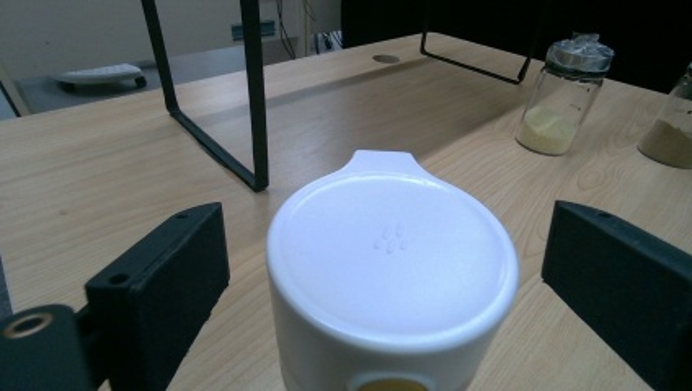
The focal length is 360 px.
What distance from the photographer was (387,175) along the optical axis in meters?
0.103

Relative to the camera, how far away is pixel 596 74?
32.3 cm

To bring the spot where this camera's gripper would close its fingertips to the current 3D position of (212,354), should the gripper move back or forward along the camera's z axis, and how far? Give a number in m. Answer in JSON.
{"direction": "forward", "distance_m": 0.075}

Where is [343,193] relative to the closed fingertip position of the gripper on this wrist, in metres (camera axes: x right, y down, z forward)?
(-0.010, -0.008, -0.017)

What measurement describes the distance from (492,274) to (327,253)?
0.117ft

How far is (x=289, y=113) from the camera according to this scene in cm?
43.2

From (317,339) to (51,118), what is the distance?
0.467 meters

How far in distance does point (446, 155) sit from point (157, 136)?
30.2cm

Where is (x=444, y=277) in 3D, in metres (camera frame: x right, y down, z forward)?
(0.021, 0.017, 0.075)

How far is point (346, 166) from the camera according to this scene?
0.109 meters

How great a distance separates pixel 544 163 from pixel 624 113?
23.0 centimetres

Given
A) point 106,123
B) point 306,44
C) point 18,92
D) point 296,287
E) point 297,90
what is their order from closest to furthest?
point 296,287
point 106,123
point 297,90
point 18,92
point 306,44

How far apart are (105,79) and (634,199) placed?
212.7 centimetres

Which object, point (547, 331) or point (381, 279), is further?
point (547, 331)

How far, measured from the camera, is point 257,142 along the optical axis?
0.261 meters

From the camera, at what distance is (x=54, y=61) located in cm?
123.0

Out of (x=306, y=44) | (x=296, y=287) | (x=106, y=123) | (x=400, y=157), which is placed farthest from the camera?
(x=306, y=44)

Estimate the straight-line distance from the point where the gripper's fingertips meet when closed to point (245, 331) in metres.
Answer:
0.129

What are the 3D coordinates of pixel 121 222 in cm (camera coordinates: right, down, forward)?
(-16.8, 2.0, 26.3)

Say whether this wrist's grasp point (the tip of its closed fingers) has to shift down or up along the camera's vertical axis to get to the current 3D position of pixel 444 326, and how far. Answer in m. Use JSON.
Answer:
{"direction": "down", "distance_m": 0.017}

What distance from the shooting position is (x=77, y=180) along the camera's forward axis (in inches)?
11.84

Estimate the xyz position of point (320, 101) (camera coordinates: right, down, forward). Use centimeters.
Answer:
(-3.4, -12.3, 46.3)

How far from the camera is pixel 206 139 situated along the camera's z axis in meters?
0.355

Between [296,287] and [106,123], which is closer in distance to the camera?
[296,287]

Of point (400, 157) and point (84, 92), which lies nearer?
point (400, 157)

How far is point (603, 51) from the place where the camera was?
32.1 cm

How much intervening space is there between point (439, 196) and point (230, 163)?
266 mm
